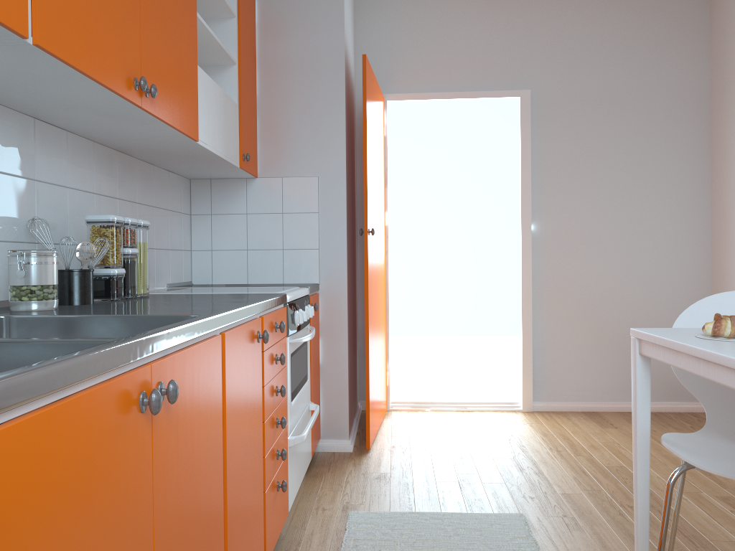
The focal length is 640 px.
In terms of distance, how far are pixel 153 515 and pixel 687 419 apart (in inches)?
146

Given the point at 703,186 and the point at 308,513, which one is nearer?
the point at 308,513

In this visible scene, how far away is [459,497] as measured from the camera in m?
2.61

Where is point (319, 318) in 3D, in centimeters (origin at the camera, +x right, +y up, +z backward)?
(-15, -25, -325)

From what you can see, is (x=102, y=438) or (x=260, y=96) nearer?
(x=102, y=438)

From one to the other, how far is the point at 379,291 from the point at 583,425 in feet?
4.69

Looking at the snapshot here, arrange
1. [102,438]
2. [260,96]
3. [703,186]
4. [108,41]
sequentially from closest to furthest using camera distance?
[102,438]
[108,41]
[260,96]
[703,186]

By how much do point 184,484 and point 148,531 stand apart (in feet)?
0.55

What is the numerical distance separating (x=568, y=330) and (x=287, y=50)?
244 cm

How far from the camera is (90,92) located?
1620 millimetres

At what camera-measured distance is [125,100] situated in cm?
170

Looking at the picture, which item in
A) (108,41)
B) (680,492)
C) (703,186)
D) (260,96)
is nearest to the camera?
(108,41)

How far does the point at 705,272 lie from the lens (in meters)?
4.01

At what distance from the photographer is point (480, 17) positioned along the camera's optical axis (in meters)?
4.10

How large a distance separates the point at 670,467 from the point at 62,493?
9.69ft

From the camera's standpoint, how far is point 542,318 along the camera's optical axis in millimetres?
4090

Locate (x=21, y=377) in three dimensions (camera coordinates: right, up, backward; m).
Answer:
(-0.34, -0.11, -0.66)

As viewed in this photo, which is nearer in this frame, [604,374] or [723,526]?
[723,526]

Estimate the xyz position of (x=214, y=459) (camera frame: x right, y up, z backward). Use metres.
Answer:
(-0.29, -0.41, -1.36)

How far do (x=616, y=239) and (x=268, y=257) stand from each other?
2.26 meters

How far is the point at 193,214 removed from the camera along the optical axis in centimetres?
331

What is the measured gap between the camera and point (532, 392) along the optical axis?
4100 millimetres

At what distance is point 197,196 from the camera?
10.9ft
